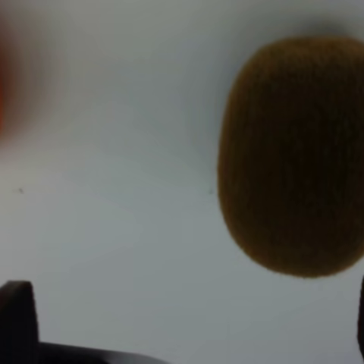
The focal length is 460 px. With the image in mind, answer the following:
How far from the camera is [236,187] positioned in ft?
0.473

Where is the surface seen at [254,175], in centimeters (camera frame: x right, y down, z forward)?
(2.2, -0.2, 13.9)

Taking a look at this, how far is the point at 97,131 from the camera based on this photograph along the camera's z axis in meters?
0.183

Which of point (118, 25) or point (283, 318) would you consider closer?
point (118, 25)

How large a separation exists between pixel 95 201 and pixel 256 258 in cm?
8.1

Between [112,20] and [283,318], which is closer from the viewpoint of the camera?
[112,20]

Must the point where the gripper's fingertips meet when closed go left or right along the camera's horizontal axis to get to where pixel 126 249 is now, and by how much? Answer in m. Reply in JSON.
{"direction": "left", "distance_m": 0.030}

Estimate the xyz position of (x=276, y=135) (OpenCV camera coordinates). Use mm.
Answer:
(28, -14, 136)

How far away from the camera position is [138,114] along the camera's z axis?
179 mm

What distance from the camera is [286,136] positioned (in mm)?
135

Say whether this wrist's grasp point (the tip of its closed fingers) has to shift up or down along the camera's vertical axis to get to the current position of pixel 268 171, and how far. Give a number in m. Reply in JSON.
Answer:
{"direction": "up", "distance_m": 0.035}

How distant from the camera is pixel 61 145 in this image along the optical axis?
18.7 centimetres

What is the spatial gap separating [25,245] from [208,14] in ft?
0.430

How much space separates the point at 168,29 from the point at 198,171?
5.6 centimetres

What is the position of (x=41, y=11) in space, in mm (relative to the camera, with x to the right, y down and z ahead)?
(-50, -60, 163)

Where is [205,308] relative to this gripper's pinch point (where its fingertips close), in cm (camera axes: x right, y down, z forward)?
(0.7, 3.0, 10.3)

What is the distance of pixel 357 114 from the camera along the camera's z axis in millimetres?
133

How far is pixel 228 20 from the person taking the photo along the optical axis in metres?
0.161

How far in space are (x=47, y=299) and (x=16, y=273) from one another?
0.79 inches

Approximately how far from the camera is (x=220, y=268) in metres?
0.211

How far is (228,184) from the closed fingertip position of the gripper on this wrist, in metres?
0.043

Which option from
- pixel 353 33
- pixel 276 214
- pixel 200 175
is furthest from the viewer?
pixel 200 175

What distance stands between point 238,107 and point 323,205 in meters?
0.041

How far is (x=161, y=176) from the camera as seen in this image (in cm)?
19.0

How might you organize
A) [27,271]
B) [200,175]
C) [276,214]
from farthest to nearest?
1. [27,271]
2. [200,175]
3. [276,214]

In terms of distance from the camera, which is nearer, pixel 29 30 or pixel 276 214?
pixel 276 214

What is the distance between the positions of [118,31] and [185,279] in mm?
114
